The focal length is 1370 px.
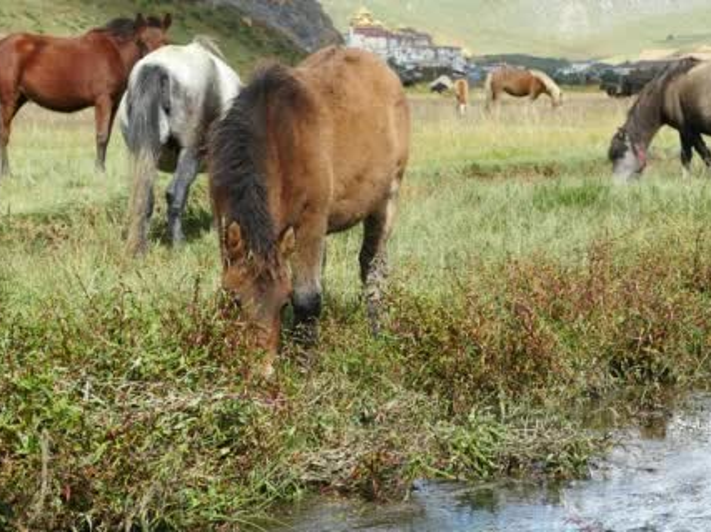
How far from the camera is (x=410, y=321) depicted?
7.67 metres

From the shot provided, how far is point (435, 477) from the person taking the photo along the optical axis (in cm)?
648

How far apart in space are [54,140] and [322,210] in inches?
579

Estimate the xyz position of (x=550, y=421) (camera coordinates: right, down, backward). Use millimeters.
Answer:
(984, 786, -6898)

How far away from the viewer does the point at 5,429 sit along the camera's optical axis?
5.40 meters

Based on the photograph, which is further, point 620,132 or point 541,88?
point 541,88

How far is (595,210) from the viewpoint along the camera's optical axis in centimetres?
1356

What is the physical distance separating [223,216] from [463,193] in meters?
8.17

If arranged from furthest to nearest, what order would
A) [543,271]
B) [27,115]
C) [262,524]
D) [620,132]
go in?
[27,115]
[620,132]
[543,271]
[262,524]

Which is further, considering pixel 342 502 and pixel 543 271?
pixel 543 271

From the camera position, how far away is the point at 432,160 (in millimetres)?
19756

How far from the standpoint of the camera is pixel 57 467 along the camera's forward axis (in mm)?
5317

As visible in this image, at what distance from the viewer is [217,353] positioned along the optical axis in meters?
6.60

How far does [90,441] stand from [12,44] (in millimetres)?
13580

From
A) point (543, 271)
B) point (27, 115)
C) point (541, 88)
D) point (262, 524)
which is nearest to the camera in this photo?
point (262, 524)

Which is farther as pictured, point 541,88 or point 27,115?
point 541,88

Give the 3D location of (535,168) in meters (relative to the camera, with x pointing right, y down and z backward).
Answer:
(2.53, -1.37, -19.23)

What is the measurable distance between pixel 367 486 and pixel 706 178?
11304 millimetres

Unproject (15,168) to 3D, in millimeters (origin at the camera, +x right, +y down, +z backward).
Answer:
(-4077, -1170, -16609)

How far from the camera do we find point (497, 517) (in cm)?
593

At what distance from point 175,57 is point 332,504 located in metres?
7.04

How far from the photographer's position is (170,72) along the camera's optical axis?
39.9ft

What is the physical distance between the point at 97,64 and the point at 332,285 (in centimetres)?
883
